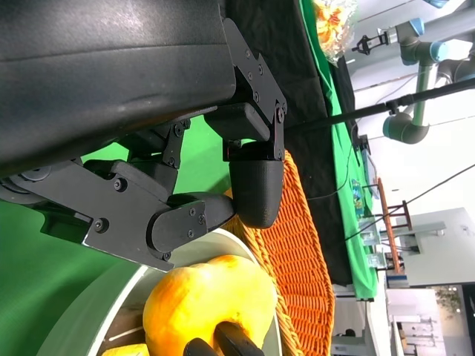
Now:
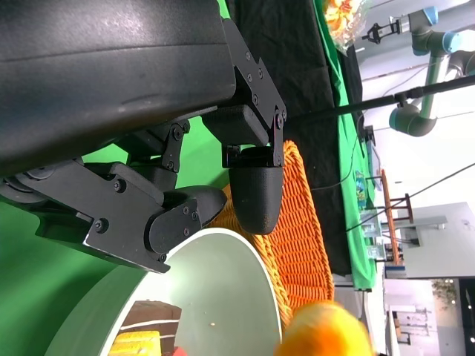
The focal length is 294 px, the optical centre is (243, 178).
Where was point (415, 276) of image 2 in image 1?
[417, 284]
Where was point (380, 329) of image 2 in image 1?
[385, 341]
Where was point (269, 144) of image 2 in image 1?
moved
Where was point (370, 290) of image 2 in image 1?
[372, 299]
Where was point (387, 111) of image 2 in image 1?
[380, 119]
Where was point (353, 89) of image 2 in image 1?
[345, 98]
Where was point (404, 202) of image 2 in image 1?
[402, 208]
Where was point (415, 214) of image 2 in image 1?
[414, 221]
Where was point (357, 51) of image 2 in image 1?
[347, 63]
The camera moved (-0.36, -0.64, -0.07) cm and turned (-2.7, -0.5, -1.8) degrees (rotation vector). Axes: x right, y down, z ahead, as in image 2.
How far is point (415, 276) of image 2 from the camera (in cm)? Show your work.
Match in image 1: (417, 284)
Lens distortion: small
Corrected for the turn = (417, 284) rotated by (2.7, 0.5, 1.8) degrees = (414, 274)
Parallax in y = 274 − 276 = -2 px, too small to triangulate
Depth ≈ 123.2 cm
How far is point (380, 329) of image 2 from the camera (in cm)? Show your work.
Match in image 1: (385, 341)
Lens distortion: small
Corrected for the turn = (385, 341) rotated by (2.7, 0.5, 1.8) degrees = (380, 328)
Parallax in y = 328 − 329 = -1 px, too small to triangulate
Depth ≈ 142.0 cm
